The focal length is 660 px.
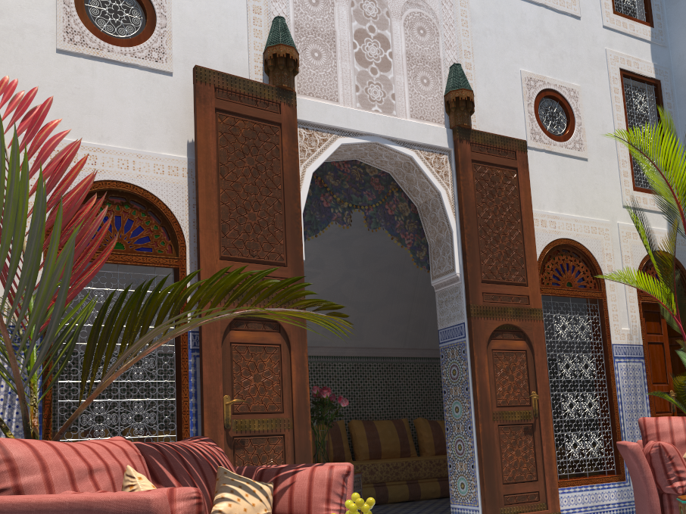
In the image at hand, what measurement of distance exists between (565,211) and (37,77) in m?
3.32

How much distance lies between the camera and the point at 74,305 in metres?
5.18

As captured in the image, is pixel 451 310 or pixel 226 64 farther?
pixel 451 310

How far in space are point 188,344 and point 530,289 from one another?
2213 millimetres

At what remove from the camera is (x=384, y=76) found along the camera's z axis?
4194 millimetres

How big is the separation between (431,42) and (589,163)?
4.77 ft

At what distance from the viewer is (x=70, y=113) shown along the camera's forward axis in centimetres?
324

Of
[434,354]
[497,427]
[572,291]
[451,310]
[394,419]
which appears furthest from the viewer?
[434,354]

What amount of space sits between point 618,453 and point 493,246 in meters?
1.66

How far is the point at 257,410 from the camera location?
3.18 m

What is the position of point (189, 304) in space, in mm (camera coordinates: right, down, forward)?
(-555, 173, 2394)

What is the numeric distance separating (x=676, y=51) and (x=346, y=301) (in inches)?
134

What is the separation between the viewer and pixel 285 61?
12.4 feet

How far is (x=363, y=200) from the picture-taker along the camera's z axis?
4218 mm

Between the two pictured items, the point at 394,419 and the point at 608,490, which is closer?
the point at 608,490

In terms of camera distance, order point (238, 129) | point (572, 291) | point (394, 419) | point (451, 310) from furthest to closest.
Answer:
point (394, 419)
point (572, 291)
point (451, 310)
point (238, 129)

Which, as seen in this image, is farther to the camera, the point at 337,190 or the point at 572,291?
the point at 572,291

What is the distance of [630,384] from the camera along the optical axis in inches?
179

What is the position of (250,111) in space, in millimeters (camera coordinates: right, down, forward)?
(-483, -745, 3591)

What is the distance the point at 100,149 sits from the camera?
3.25 m

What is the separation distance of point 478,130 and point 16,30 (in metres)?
2.64

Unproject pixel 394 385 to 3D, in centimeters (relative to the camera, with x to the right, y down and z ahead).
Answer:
(50, 125, 634)

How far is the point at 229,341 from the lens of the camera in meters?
3.19
